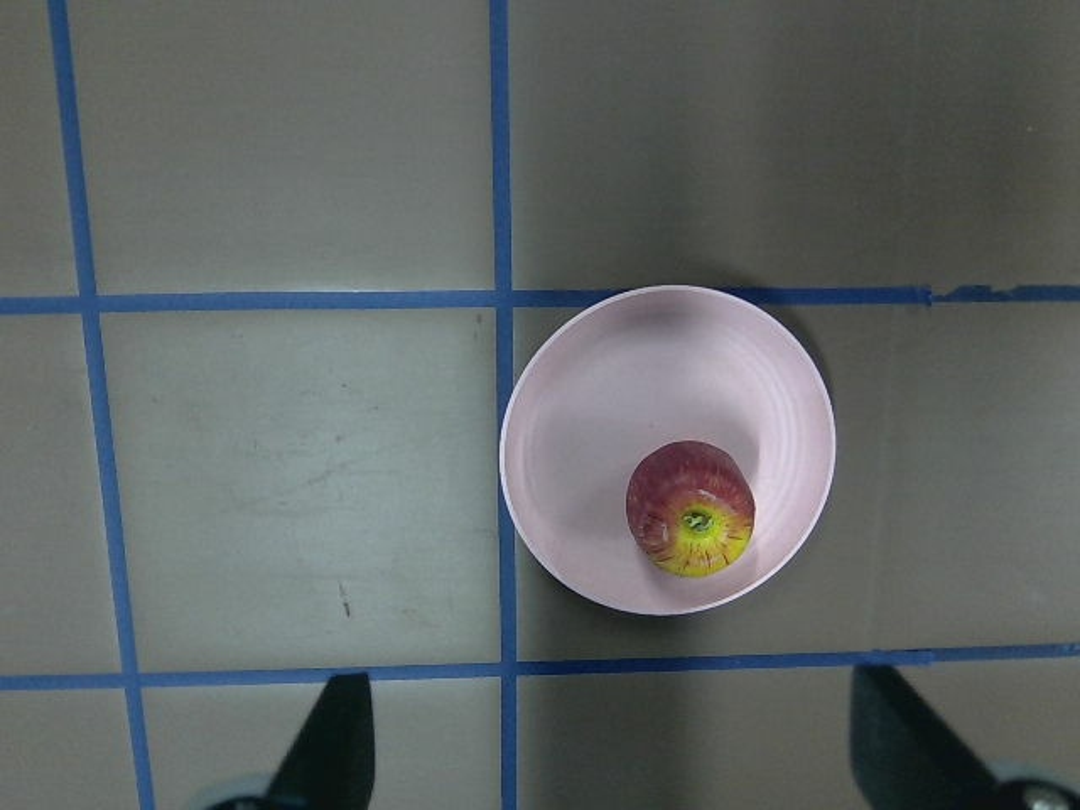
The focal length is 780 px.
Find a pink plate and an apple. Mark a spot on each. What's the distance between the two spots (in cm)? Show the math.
Pink plate: at (658, 367), depth: about 47.4 cm
Apple: at (687, 493), depth: about 42.0 cm
Difference across the image: about 7.1 cm
Depth difference = 47.4 - 42.0 = 5.4 cm
Total distance = sqrt(difference across the image^2 + depth difference^2) = sqrt(7.1^2 + 5.4^2) = 8.9 cm
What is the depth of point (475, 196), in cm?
45.4
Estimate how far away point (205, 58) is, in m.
0.432
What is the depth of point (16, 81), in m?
0.430
